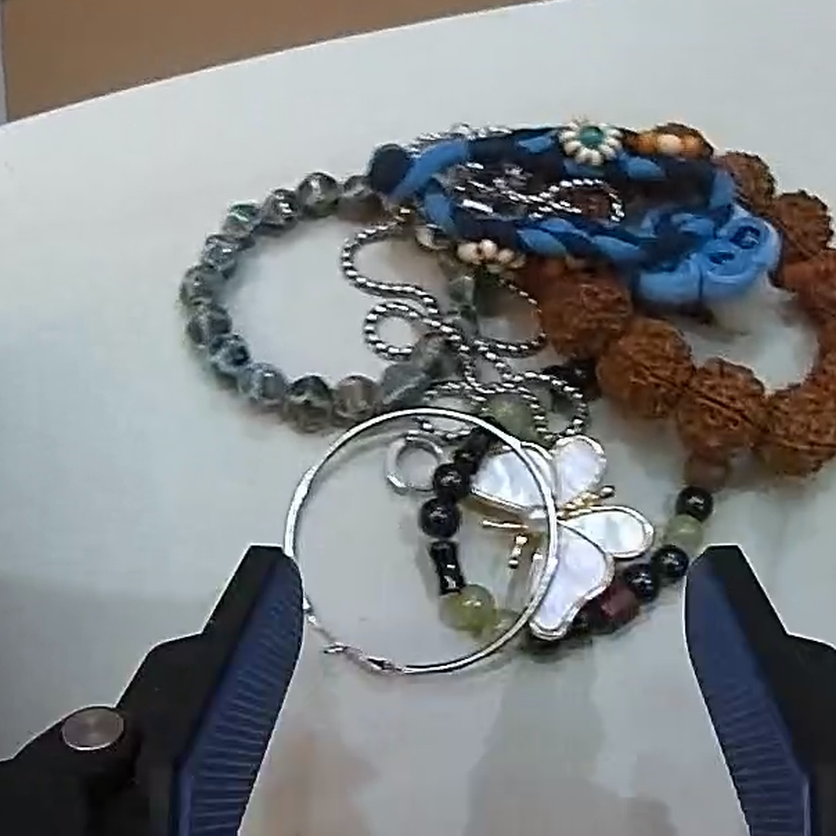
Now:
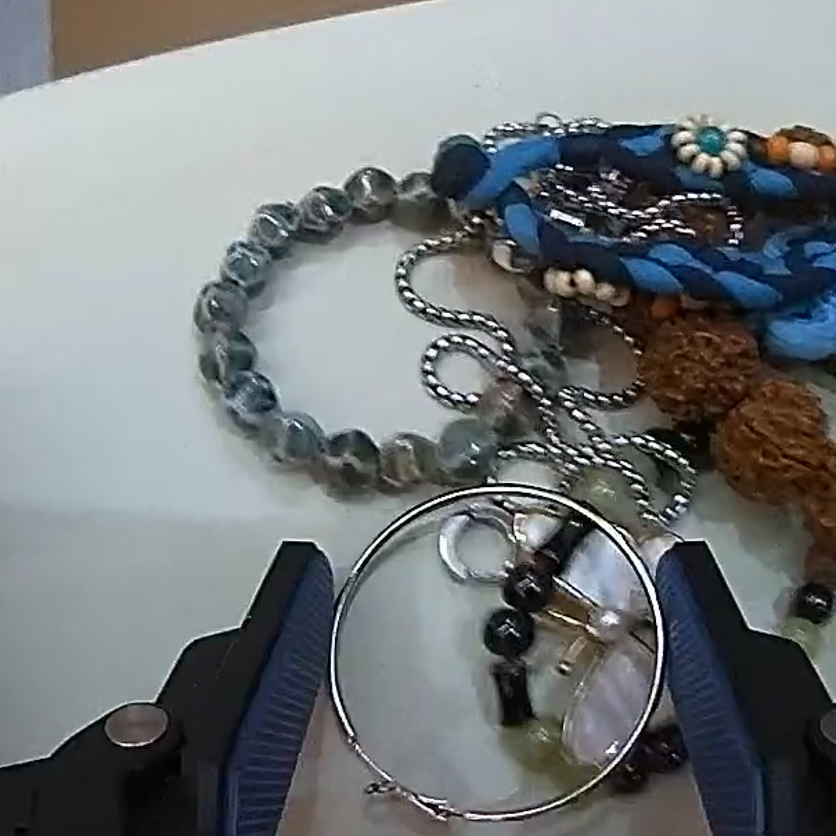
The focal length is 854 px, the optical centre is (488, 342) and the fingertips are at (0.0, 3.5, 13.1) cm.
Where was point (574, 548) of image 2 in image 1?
[485, 454]
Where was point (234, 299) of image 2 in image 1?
[212, 280]
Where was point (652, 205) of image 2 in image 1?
[545, 191]
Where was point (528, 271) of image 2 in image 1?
[445, 248]
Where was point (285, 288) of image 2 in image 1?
[252, 271]
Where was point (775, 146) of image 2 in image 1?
[646, 139]
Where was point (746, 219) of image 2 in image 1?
[626, 200]
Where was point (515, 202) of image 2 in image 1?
[433, 193]
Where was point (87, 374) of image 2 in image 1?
[92, 347]
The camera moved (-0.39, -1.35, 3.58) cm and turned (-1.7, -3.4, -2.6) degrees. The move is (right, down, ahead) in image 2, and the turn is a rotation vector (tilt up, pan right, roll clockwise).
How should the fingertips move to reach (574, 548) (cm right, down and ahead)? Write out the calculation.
Same point in image 1: (485, 454)
Lens distortion: small
Corrected for the turn = (485, 454) rotated by (1.7, 3.4, 2.6) degrees = (531, 429)
Parallax in y = 429 − 548 = -119 px
Pixels from centre = 429 − 342 = 87 px
Depth = (focal length × move down − pixels from centre × move ahead) ÷ parallax = (854 × (-1.35) − 87 × 3.58) ÷ (-119) = (-1152.9 − 311.46) ÷ (-119) = -1464.36 ÷ (-119) = 12.3 cm
Right of the camera = (x − centre x) × depth ÷ focal length = (574 − 488) × 12.3 ÷ 854 = 1.2 cm
Down from the camera = (y − centre y) × depth ÷ focal length = (548 − 342) × 12.3 ÷ 854 = 3.0 cm
From the fingertips = (right, down, depth) − fingertips = (1.2, 3.0, 12.3) − (0.0, 3.5, 13.1) = (1.2, -0.5, -0.8) cm
If I closed now, would that point be between the fingertips? yes
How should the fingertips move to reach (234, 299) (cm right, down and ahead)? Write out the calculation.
Same point in image 1: (212, 280)
Lens distortion: small
Corrected for the turn = (212, 280) rotated by (1.7, 3.4, 2.6) degrees = (270, 245)
Parallax in y = 245 − 299 = -54 px
Pixels from centre = 245 − 342 = -97 px
Depth = (focal length × move down − pixels from centre × move ahead) ÷ parallax = (854 × (-1.35) − (-97) × 3.58) ÷ (-54) = (-1152.9 − (-347.26)) ÷ (-54) = -805.64 ÷ (-54) = 14.9 cm
Right of the camera ≈ -4.6 cm
Down from the camera ≈ -0.8 cm
From the fingertips = (right, down, depth) − fingertips = (-4.6, -0.8, 14.9) − (0.0, 3.5, 13.1) = (-4.6, -4.3, 1.8) cm
If I closed now, would that point be between the fingertips? no
